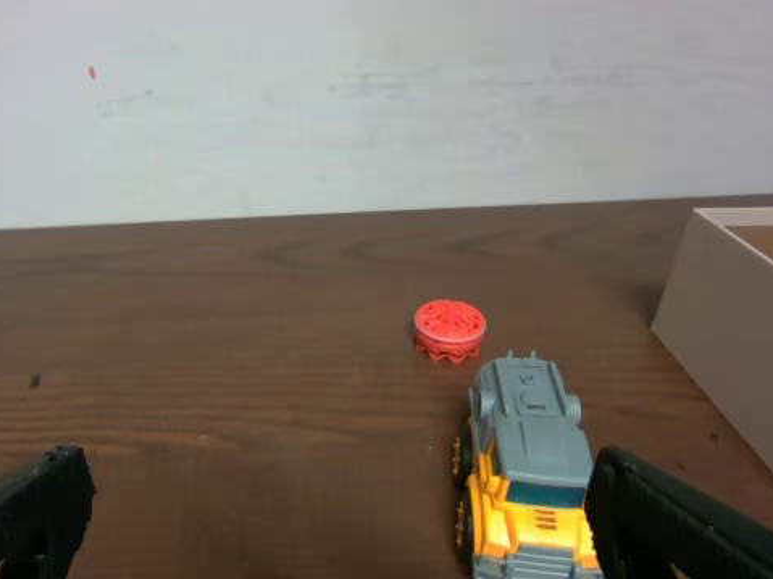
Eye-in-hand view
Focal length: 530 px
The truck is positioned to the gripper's right.
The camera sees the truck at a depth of 224 millimetres.
